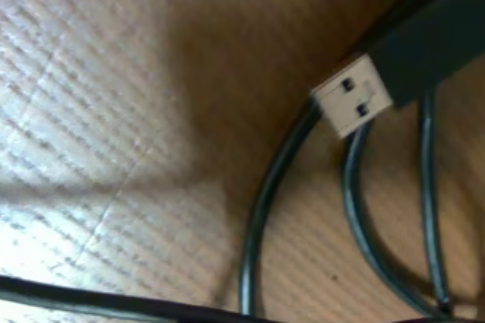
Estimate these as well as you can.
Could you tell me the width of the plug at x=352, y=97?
Around 1.3 cm.
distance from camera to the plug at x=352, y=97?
Around 9.7 cm.
